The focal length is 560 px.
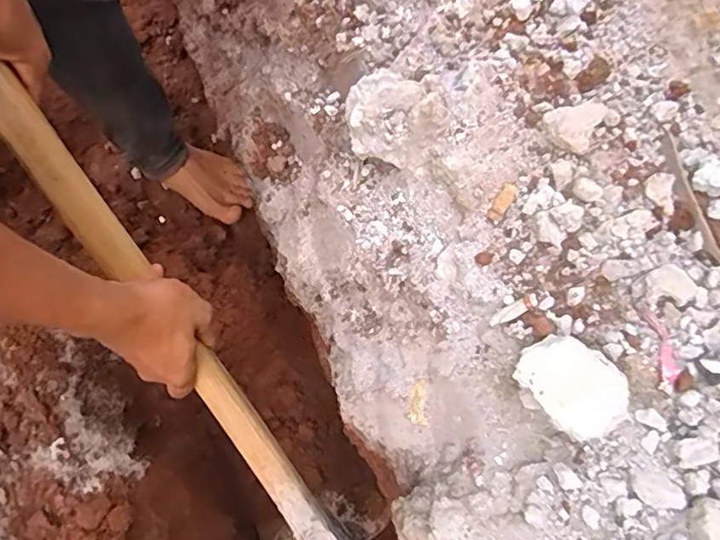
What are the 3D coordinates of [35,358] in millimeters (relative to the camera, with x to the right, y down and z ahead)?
(-324, 88, 556)

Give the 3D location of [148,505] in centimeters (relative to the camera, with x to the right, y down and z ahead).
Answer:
(-20.5, 22.8, 53.4)

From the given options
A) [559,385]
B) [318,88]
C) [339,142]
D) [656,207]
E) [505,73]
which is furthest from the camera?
[318,88]

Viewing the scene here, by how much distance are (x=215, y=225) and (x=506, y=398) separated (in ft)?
2.02

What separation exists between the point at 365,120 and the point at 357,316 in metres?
0.16

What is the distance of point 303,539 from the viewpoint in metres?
0.58

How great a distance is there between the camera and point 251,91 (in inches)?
22.72

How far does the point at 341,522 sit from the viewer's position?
0.70 m

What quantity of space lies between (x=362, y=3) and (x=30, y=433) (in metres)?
0.51

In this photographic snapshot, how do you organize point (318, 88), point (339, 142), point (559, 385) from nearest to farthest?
point (559, 385), point (339, 142), point (318, 88)

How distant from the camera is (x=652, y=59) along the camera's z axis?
0.40 m

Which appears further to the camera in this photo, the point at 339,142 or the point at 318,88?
the point at 318,88

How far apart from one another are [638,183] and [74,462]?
0.55 meters

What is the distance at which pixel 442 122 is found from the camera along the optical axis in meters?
0.39

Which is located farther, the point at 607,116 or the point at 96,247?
the point at 96,247

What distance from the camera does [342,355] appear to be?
20.15 inches

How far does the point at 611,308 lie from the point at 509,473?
127mm

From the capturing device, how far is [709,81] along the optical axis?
37.3cm

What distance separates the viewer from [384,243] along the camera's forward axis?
1.433 feet

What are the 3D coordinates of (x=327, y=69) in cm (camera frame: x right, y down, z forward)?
(-2.9, -18.1, 50.9)

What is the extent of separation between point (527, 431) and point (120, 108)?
0.67 meters

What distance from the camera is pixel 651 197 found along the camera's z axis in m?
0.37

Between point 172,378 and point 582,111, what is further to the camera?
point 172,378
